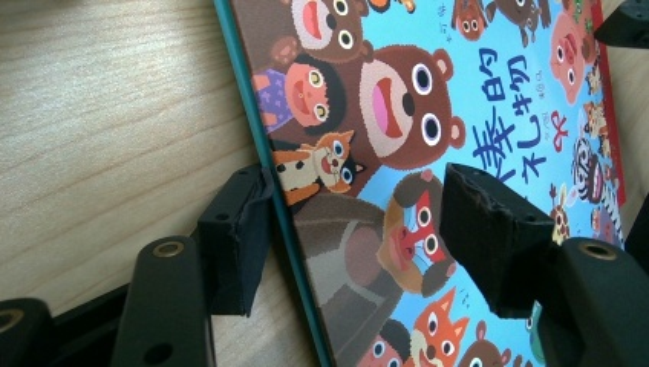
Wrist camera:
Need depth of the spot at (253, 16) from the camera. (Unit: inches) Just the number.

3.1

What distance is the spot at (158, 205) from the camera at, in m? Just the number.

0.088

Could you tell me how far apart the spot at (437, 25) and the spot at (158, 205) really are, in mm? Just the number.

112

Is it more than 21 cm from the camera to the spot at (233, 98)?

No

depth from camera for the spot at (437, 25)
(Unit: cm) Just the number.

12.1

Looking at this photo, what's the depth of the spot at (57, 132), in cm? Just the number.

7.6

